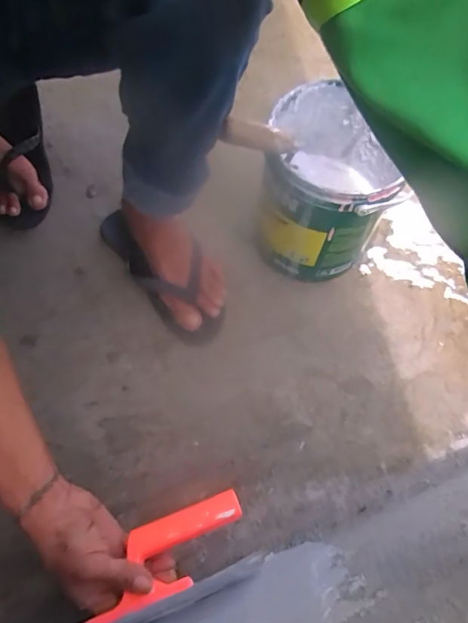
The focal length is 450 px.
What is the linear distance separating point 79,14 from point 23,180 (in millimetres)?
315

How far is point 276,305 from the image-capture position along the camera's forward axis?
25.19 inches

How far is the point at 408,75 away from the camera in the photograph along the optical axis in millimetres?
187

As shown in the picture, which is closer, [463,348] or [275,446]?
[275,446]

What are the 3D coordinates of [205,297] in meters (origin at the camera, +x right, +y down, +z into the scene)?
(-0.038, -0.019, 0.606)

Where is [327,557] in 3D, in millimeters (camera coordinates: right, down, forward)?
(89, 235, 434)

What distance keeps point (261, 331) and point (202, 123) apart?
32.7 centimetres

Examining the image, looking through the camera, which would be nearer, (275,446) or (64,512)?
(64,512)

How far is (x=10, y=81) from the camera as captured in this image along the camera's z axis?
48.7 centimetres

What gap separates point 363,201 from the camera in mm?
492

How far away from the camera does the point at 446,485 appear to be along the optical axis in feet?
1.766

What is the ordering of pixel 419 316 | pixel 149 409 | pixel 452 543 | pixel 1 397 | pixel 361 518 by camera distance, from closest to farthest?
pixel 452 543, pixel 1 397, pixel 361 518, pixel 149 409, pixel 419 316

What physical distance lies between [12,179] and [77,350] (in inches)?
11.12

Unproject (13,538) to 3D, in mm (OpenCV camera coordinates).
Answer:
(-258, 266, 533)

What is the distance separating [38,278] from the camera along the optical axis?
0.672m

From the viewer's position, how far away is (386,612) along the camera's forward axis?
9.91 inches

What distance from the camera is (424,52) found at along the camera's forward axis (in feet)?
0.598

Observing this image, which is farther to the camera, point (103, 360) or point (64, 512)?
point (103, 360)

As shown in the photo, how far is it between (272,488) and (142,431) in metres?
0.176

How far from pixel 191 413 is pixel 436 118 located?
47.2cm

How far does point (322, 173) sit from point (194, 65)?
0.371 metres

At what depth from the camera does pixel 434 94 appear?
0.605ft

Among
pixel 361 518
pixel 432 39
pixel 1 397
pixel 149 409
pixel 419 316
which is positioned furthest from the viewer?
pixel 419 316
